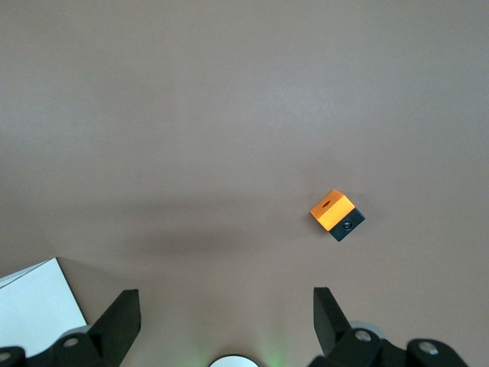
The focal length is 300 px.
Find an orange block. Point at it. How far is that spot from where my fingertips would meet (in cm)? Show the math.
Where the fingertips would meet: pixel (226, 292), depth ~ 16.4 cm
Orange block: pixel (335, 206), depth ~ 57.7 cm
Ahead = object depth - fingertip depth = 57.7 - 16.4 = 41.3 cm
Right of the fingertips ~ 18.4 cm
Down from the fingertips ~ -1.7 cm
Distance = sqrt(ahead**2 + right**2 + down**2) = sqrt(41.3**2 + 18.4**2 + (-1.7)**2) = 45.2 cm
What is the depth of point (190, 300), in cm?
69.0
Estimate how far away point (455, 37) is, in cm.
59.2
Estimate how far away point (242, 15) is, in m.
0.594
